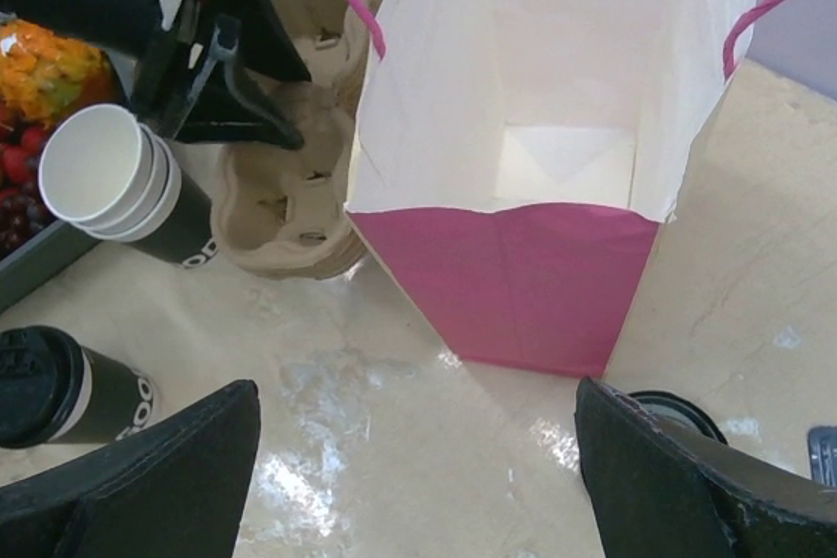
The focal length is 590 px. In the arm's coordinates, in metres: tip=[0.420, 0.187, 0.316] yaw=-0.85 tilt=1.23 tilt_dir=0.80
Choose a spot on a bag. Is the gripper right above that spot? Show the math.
Bag: at (528, 102)
Where the gripper would land: (510, 481)
Gap right in the picture ≈ 0.033 m
Gap up in the picture ≈ 0.289 m
Picture right, in the arm's axes = (cos(yaw), sin(yaw)) = (cos(-0.85), sin(-0.85)) = (0.660, -0.751)
Picture up, in the arm's axes = (-sin(yaw), cos(yaw)) = (0.751, 0.660)
Move = gap right * picture right + gap up * picture up = 0.033 * (0.660, -0.751) + 0.289 * (0.751, 0.660) = (0.239, 0.166) m
Goal = tip + move = (0.420, 0.187) + (0.239, 0.166) = (0.659, 0.353) m
Length of the move = sqrt(0.239^2 + 0.166^2) = 0.291 m
Lined up (within 0.02 m)? 0.291 >= 0.02, so no
